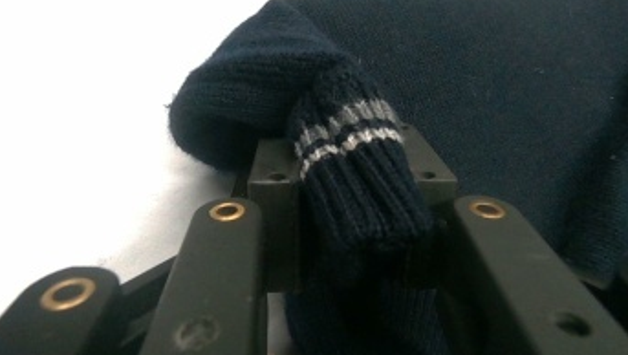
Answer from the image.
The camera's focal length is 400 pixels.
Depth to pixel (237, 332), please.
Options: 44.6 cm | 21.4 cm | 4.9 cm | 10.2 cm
4.9 cm
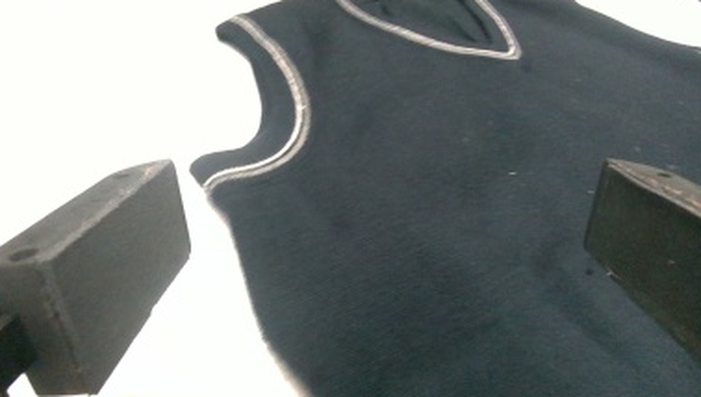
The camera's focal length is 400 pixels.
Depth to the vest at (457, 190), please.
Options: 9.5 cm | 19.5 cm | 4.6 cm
19.5 cm
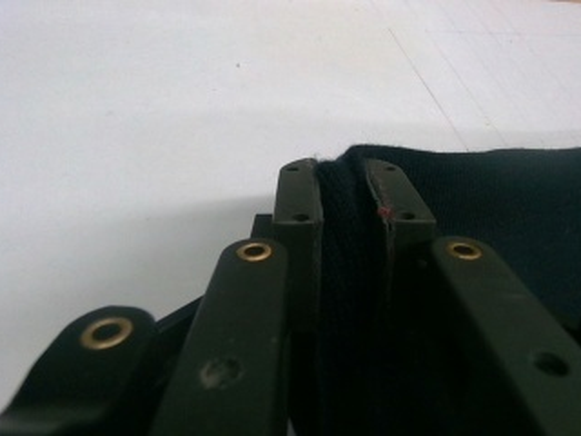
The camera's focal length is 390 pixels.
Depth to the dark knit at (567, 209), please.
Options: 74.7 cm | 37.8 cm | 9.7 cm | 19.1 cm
19.1 cm
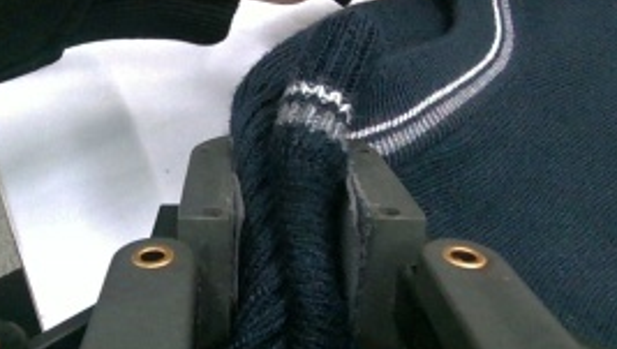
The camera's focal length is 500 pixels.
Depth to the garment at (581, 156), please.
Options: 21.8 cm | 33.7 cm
21.8 cm
